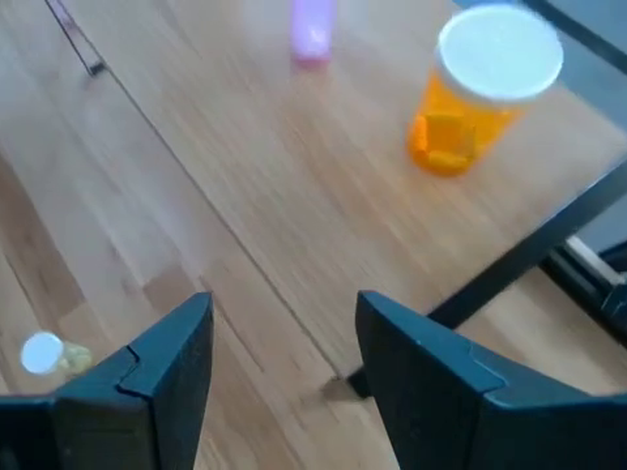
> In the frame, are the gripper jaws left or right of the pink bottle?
Left
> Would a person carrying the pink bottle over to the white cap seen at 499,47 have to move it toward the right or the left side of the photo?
Right
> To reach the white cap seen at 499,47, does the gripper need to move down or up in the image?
Up
